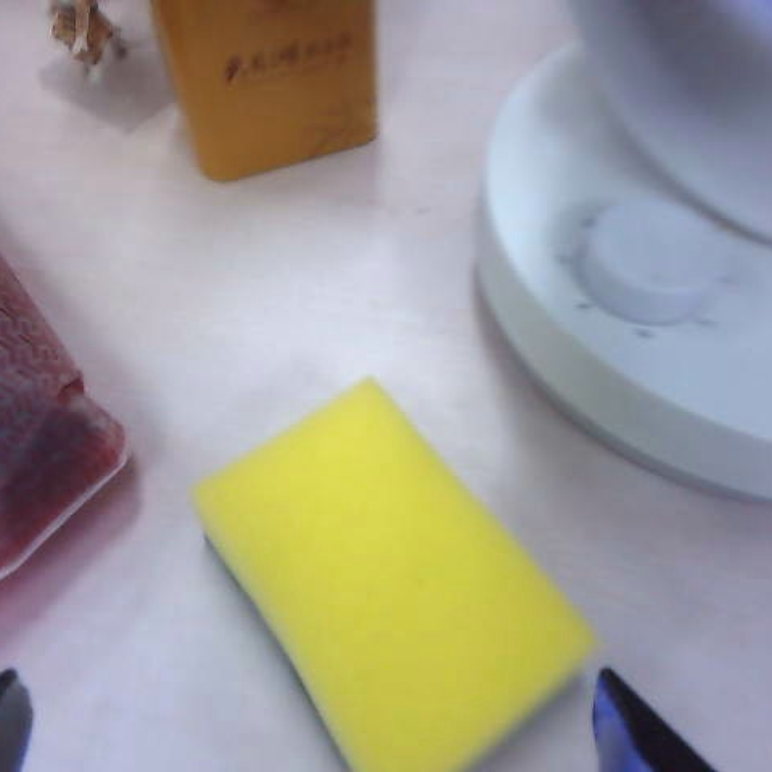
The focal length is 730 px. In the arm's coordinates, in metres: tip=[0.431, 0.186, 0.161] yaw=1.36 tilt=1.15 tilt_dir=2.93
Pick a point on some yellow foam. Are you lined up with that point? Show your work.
Yellow foam: pixel (418, 623)
Where the gripper would land, going straight down: (338, 768)
Error right in the picture ≈ 0.020 m
Error up in the picture ≈ 0.034 m
Picture right, in the arm's axes = (cos(yaw), sin(yaw)) = (cos(1.36), sin(1.36)) = (0.209, 0.978)
Picture up, in the arm's axes = (-sin(yaw), cos(yaw)) = (-0.978, 0.209)
Move = error right × picture right + error up × picture up = 0.020 × (0.209, 0.978) + 0.034 × (-0.978, 0.209) = (-0.029, 0.027) m
Target = tip + move = (0.431, 0.186) + (-0.029, 0.027) = (0.402, 0.213) m
Distance to move = √((-0.029)² + 0.027²) = 0.040 m
Lined up (within 0.02 m)? 0.040 ≥ 0.02, so no
